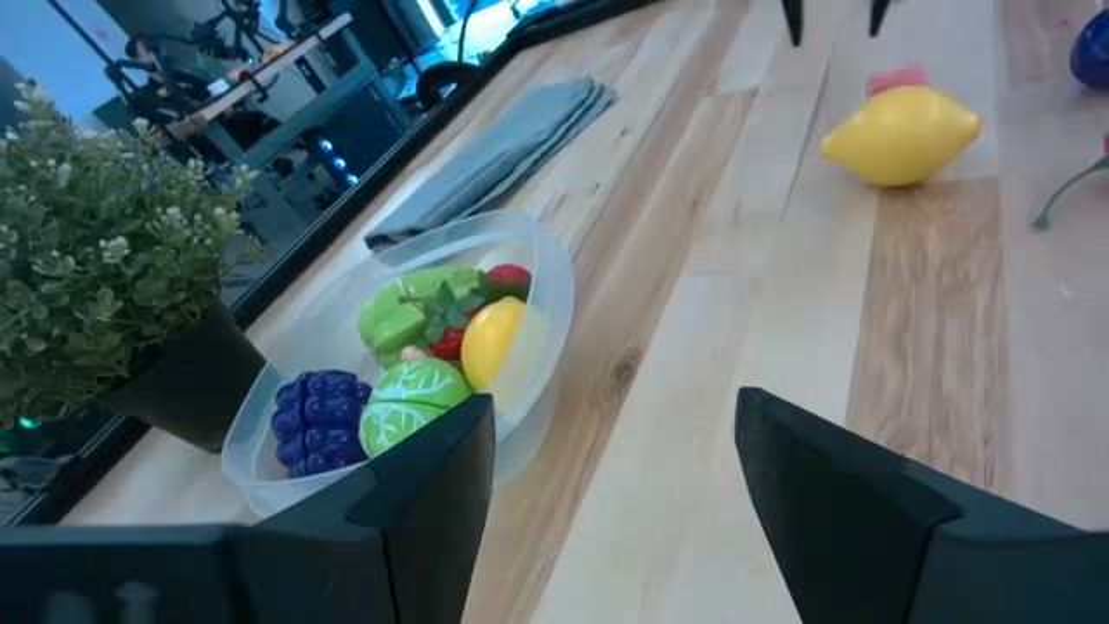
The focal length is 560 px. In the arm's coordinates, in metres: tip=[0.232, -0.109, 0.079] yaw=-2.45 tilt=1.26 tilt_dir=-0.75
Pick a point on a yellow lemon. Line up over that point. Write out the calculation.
Yellow lemon: at (910, 129)
Going straight down, the gripper lands at: (729, 622)
Offset right in the picture ≈ 0.132 m
Offset up in the picture ≈ 0.171 m
Picture right, in the arm's axes = (cos(yaw), sin(yaw)) = (cos(-2.45), sin(-2.45)) = (-0.770, -0.638)
Picture up, in the arm's axes = (-sin(yaw), cos(yaw)) = (0.638, -0.770)
Move = offset right × picture right + offset up × picture up = 0.132 × (-0.770, -0.638) + 0.171 × (0.638, -0.770) = (0.007, -0.216) m
New position = tip + move = (0.232, -0.109) + (0.007, -0.216) = (0.239, -0.325) m
Length of the move = √(0.007² + (-0.216)²) = 0.216 m
Lined up before the move (within 0.02 m)? 0.216 ≥ 0.02, so no
